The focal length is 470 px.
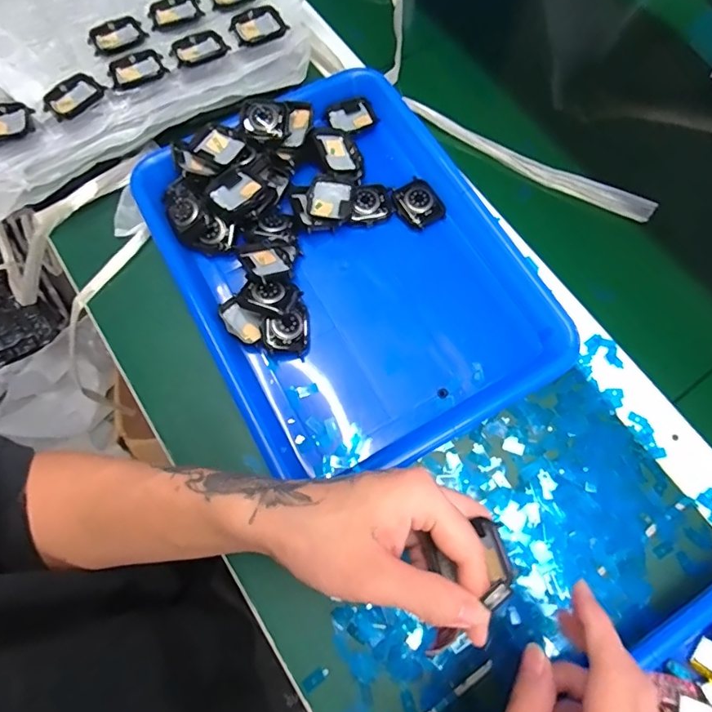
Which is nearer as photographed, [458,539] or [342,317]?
[458,539]

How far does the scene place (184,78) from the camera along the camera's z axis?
40.7 centimetres

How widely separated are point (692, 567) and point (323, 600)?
259mm

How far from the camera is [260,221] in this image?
15.18 inches

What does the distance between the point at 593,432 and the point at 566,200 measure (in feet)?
0.68

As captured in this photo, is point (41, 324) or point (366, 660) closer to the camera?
point (366, 660)

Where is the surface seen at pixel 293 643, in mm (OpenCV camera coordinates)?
(-42, 193, 318)

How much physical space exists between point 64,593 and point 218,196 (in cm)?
29.7

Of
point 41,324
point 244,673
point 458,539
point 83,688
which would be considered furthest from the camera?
point 41,324

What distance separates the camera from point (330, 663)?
1.034ft

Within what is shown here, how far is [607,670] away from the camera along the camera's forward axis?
0.22 meters

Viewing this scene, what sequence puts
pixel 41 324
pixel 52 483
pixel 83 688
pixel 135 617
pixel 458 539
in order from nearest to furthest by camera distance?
pixel 458 539 < pixel 83 688 < pixel 52 483 < pixel 135 617 < pixel 41 324

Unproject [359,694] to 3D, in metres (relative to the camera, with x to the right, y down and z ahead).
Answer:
(0.002, 0.222, 0.310)

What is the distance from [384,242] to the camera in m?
0.41

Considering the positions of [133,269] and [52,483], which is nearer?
[52,483]

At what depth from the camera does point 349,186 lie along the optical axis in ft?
1.32

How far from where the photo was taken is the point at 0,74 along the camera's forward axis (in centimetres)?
39.5

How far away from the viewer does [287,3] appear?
434mm

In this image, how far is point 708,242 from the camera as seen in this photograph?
90.6 centimetres

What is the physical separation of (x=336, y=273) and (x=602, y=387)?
9.09 inches

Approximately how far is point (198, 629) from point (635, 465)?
373mm

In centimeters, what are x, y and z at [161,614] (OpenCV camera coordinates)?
(-15.1, 20.1, 36.7)

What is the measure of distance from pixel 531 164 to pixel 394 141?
0.13 metres
